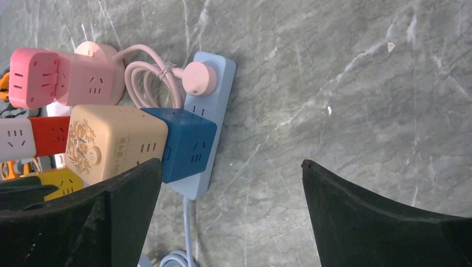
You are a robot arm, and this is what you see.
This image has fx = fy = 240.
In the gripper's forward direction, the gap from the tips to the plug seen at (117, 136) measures 1 inch.
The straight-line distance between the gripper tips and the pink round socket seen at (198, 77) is 5 inches.
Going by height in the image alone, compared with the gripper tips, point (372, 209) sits lower.
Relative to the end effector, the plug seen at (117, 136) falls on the left.
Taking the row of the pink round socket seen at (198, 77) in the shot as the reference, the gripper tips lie below it.
